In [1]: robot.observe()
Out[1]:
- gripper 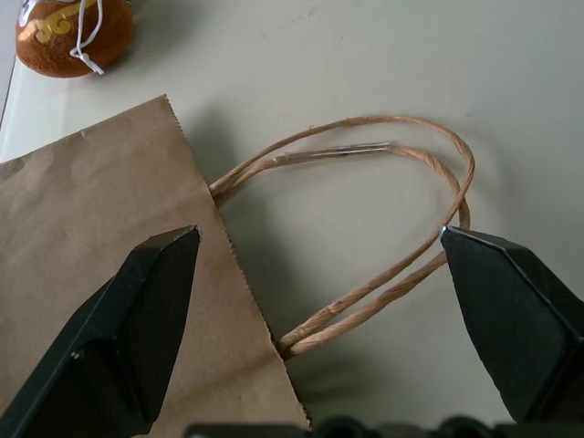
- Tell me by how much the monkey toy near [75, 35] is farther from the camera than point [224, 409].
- Approx. 4.1 inches.
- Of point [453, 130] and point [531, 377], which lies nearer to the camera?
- Point [531, 377].
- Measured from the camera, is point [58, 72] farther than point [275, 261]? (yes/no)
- Yes.
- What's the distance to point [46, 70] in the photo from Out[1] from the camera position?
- Approx. 8.8 inches.
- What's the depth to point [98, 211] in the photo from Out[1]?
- Approx. 6.3 inches.
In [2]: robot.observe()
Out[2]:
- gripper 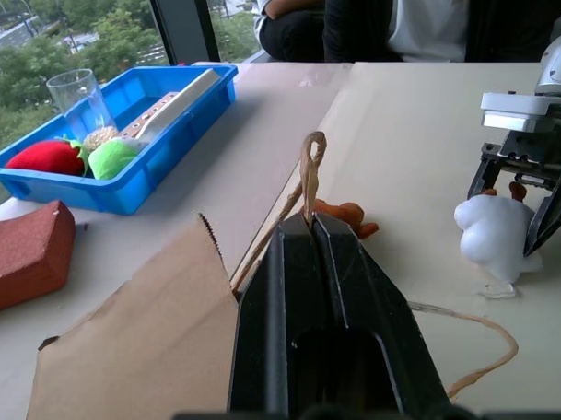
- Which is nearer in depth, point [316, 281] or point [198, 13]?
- Point [316, 281].
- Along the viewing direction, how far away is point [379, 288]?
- Approx. 2.6 inches.
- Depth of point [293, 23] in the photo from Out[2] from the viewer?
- Approx. 40.5 inches.
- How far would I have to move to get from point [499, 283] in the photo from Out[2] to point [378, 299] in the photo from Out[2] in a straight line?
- Approx. 10.9 inches.
